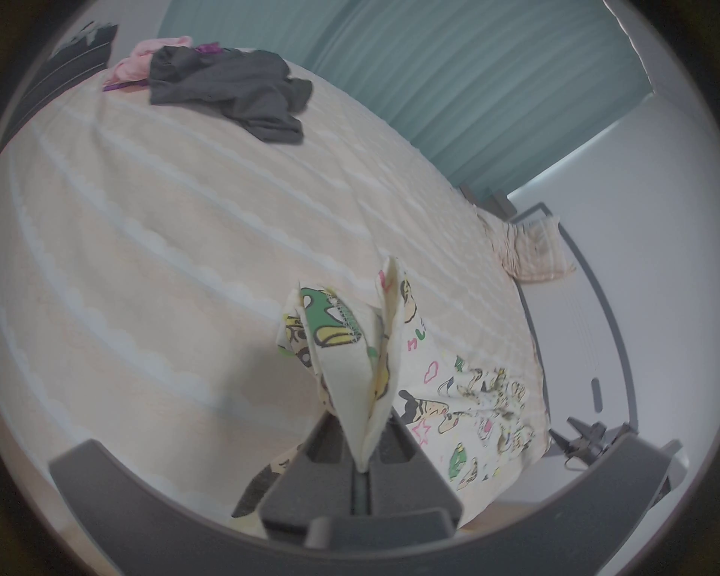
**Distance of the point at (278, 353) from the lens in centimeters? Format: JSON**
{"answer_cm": 14.1}

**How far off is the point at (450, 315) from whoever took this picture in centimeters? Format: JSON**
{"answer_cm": 32.1}

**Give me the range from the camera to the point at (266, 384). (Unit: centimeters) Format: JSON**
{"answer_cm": 12.5}

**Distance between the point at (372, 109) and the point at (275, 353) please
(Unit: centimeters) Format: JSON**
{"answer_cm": 148.9}

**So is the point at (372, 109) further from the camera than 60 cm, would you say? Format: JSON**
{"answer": true}

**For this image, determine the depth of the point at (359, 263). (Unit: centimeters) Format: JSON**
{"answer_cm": 23.4}

